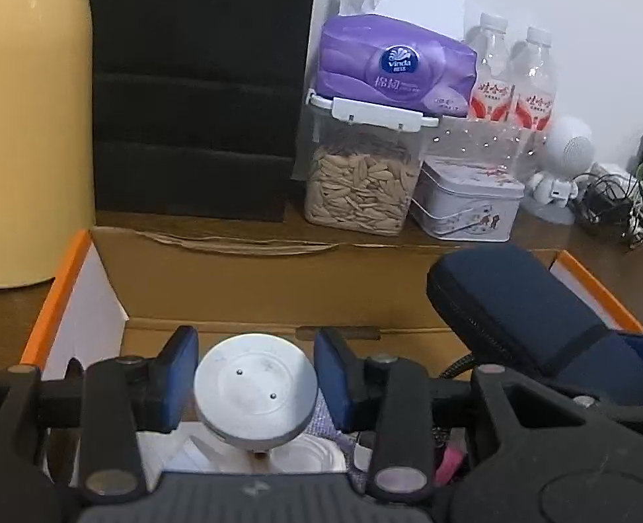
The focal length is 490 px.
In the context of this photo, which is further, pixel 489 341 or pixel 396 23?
pixel 396 23

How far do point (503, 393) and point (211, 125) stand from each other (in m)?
0.376

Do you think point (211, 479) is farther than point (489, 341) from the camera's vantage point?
No

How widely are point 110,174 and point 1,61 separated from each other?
19.4cm

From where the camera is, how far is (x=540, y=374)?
0.532 feet

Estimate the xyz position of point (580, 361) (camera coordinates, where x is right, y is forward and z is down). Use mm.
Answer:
(96, 162, 38)

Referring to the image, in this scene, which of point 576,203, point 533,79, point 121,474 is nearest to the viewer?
point 121,474

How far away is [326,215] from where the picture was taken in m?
0.463

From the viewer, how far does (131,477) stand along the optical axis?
61mm

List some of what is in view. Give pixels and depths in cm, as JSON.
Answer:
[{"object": "open cardboard box", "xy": [63, 290], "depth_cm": 20.9}, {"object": "yellow thermos jug", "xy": [3, 92], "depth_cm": 23.9}, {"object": "black paper bag", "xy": [195, 40], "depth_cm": 37.5}]

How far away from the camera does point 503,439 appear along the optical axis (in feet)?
0.241

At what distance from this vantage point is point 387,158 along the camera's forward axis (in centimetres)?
43.5

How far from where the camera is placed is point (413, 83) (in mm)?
392

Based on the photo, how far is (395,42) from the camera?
381 millimetres

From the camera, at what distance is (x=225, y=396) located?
13.5cm

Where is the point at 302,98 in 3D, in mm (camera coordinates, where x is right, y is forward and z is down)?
(-14, 415, -141)

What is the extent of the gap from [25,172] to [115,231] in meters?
0.084

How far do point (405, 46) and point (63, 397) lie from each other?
37.8 centimetres
